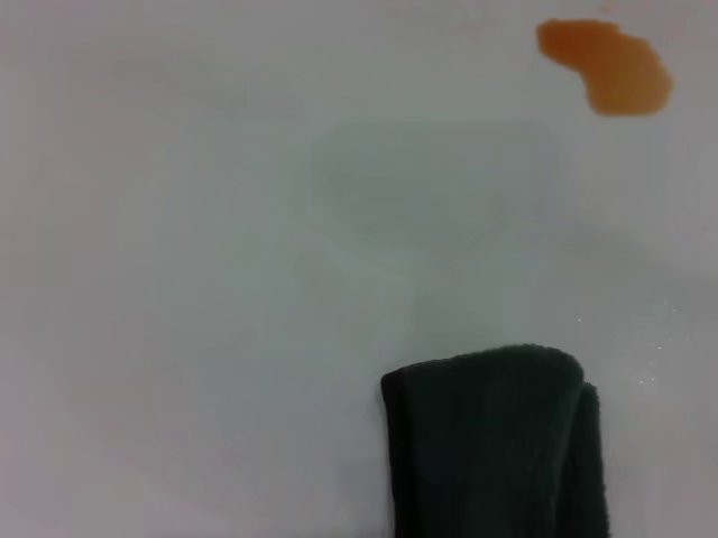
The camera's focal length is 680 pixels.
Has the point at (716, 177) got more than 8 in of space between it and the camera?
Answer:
Yes.
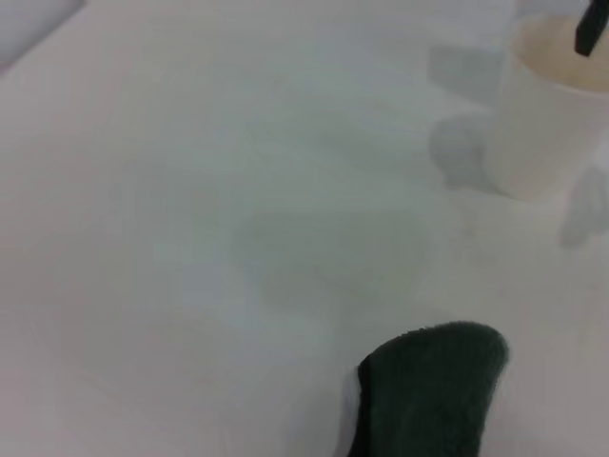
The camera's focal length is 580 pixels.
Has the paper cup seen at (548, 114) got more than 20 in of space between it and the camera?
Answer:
No.
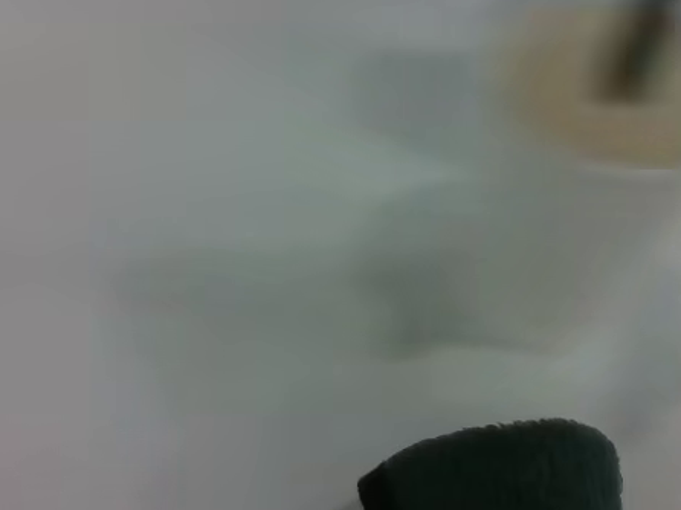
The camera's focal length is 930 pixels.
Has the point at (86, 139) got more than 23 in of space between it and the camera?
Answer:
No.
